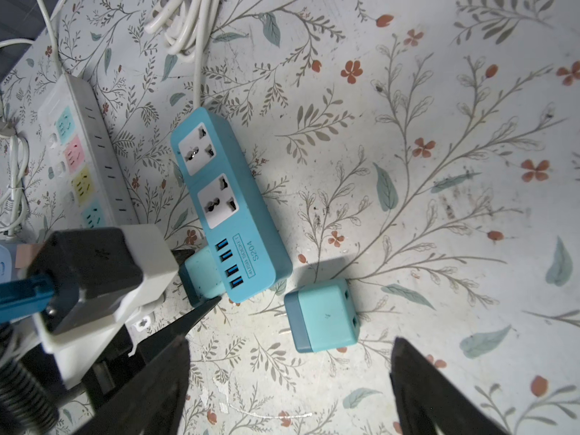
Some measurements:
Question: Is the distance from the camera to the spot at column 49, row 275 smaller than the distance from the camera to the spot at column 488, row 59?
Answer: yes

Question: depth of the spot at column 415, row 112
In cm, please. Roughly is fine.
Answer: around 17 centimeters

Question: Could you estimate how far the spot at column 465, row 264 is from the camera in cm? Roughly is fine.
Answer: around 16 centimeters

